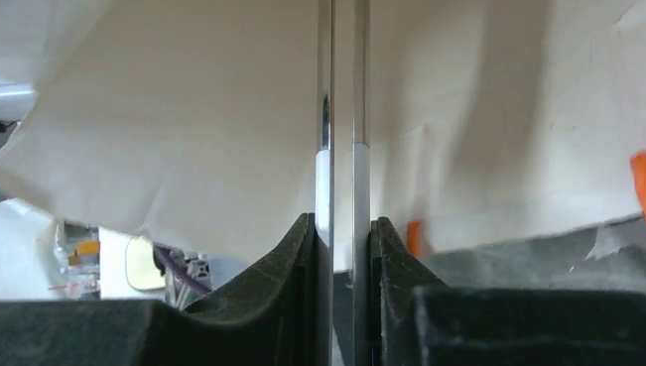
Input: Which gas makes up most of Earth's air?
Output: Nitrogen
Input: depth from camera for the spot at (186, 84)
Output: 18.5cm
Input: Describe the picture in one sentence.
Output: A dark gripper with two slender fingers is in front of a large pale sheet, with bits of orange near the sheet's edge and a blurry clutter of items at the lower left.
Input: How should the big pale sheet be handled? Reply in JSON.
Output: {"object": "large pale sheet", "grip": "pinch gently near an edge", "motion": "move slowly", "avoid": "sharp tugs that could tear or crease it"}
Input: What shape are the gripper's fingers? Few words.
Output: Long, thin and straight
